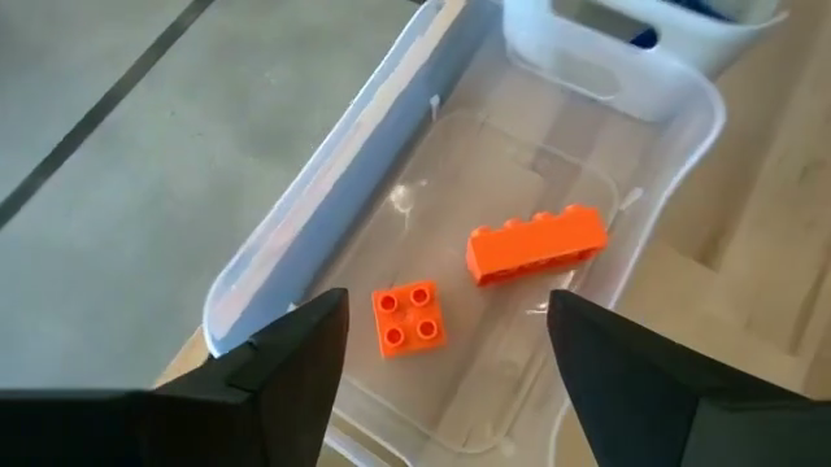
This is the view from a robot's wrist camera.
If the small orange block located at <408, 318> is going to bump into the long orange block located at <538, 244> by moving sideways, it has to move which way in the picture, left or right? Right.
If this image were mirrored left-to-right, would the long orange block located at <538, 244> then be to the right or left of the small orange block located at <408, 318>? Left.
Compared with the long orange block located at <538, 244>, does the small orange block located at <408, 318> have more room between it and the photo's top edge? Yes.
